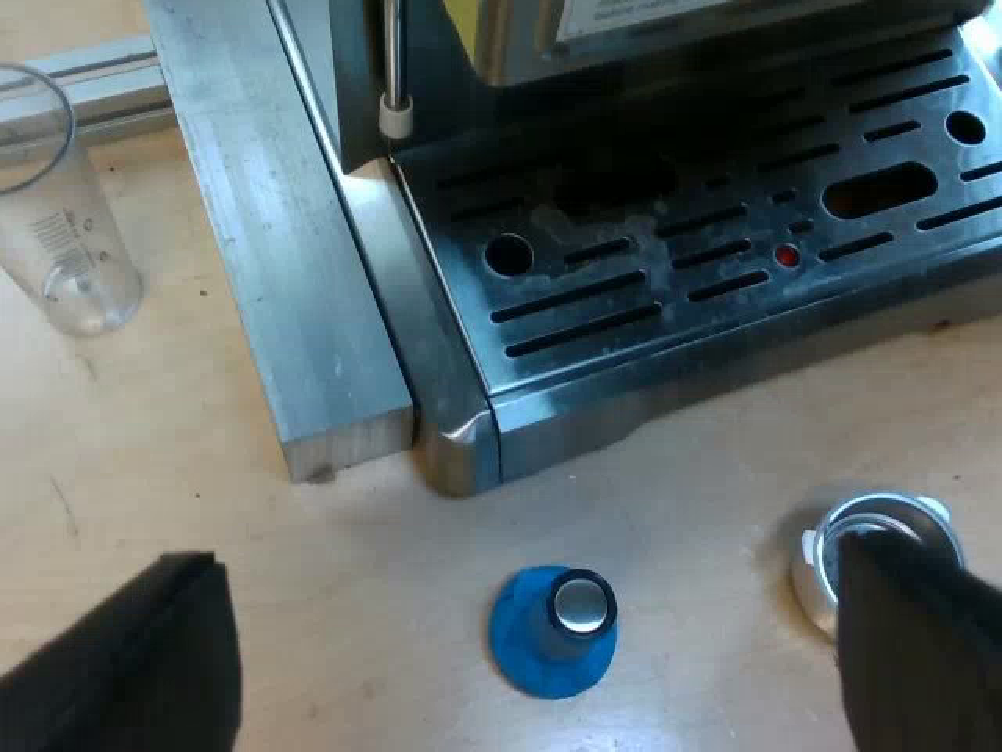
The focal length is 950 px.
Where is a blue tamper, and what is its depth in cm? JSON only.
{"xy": [555, 611], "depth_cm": 31.3}
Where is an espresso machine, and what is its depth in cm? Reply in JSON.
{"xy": [623, 210], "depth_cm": 39.0}
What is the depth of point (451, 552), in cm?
38.6
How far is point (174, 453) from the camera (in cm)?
38.7
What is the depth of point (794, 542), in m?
0.406
